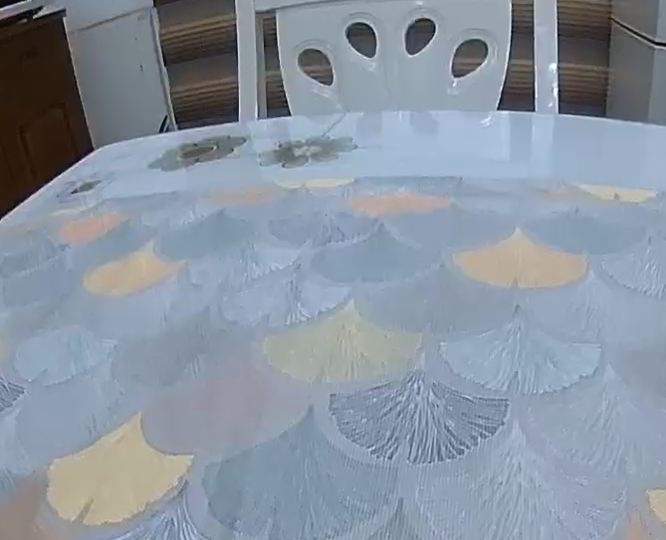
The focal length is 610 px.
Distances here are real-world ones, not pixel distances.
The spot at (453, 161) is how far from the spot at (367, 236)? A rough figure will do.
Approximately 15 centimetres
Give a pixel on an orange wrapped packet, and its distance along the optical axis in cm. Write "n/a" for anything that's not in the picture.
n/a
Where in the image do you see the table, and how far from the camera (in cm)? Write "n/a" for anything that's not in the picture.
(431, 361), 21 centimetres
